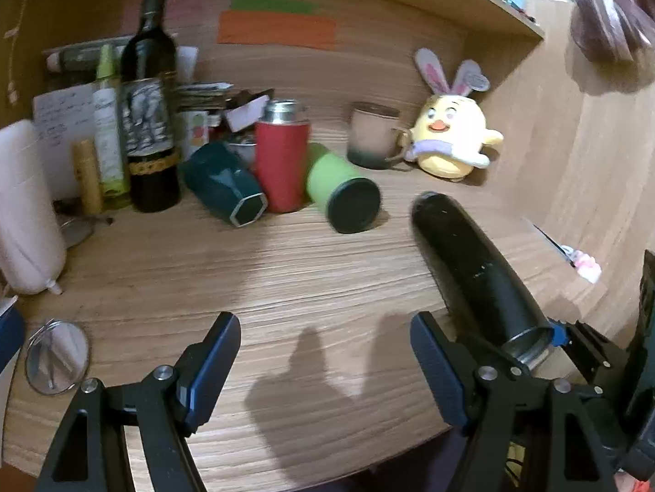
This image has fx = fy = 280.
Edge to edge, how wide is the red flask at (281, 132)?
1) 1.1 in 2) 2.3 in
2) 2.3 in
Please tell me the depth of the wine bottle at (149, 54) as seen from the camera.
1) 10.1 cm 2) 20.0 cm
2) 20.0 cm
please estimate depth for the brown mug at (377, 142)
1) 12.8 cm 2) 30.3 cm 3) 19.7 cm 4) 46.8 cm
4) 46.8 cm
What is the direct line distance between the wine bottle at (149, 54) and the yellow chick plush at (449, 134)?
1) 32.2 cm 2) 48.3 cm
2) 48.3 cm
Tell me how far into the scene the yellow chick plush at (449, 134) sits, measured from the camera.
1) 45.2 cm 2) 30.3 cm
1) 45.2 cm
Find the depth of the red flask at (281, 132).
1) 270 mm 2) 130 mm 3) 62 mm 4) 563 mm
1) 270 mm
